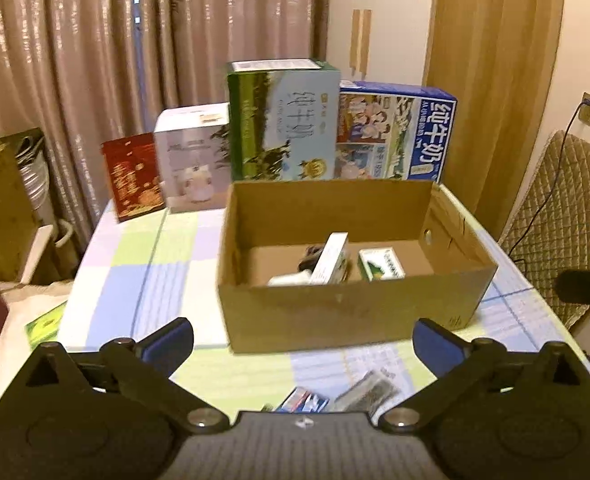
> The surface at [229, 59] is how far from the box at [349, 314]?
About 1257 mm apart.
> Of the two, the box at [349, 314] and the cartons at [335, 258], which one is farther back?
Farther: the cartons
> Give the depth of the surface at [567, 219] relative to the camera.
I'd say 723 mm.
